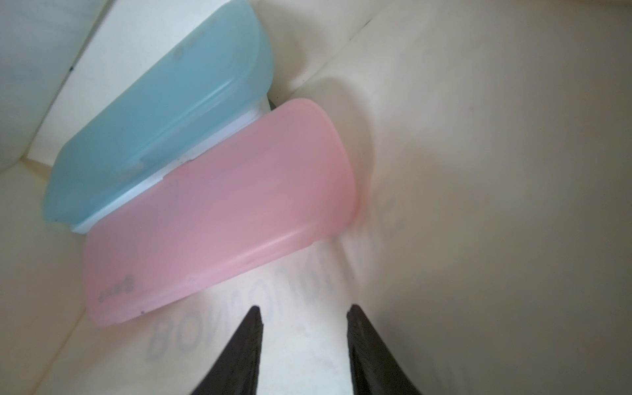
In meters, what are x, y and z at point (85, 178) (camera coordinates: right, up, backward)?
(-0.174, 0.011, -0.173)

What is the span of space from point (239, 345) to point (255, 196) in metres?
0.080

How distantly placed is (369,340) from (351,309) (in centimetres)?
1.9

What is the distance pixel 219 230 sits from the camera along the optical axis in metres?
0.143

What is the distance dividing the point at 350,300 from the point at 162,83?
18.0 centimetres

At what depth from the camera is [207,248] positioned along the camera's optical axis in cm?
14.5

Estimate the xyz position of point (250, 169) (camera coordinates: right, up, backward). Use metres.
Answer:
(-0.036, 0.015, -0.139)

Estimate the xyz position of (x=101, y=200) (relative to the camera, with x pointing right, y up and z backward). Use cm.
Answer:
(-16.4, -0.5, -17.6)

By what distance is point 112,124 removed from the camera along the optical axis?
0.555 ft

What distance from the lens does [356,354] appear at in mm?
83

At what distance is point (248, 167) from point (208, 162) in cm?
3.4

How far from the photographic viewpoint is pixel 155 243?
16.0cm

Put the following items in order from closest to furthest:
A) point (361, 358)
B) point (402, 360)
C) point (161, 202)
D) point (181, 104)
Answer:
point (361, 358), point (402, 360), point (181, 104), point (161, 202)

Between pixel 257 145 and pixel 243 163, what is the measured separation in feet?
0.045

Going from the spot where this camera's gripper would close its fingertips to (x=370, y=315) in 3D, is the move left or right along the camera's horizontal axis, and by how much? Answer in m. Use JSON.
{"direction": "right", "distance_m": 0.036}

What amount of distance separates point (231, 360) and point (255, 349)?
18 millimetres

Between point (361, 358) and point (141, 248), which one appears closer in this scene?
point (361, 358)

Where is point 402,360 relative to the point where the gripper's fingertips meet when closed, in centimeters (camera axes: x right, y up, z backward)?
(4.9, -3.1, -2.1)

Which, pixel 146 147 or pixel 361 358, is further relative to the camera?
pixel 146 147

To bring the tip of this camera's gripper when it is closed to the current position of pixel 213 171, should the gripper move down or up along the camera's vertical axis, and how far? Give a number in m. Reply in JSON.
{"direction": "up", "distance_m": 0.065}

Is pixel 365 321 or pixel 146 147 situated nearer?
pixel 365 321

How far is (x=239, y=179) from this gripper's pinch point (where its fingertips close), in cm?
8.7

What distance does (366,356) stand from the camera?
0.069 meters

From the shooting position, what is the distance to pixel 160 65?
15.3cm

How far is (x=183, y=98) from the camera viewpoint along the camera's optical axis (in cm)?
13.8

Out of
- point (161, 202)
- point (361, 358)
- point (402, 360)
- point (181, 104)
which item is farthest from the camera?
point (161, 202)

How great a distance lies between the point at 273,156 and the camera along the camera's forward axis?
135 mm
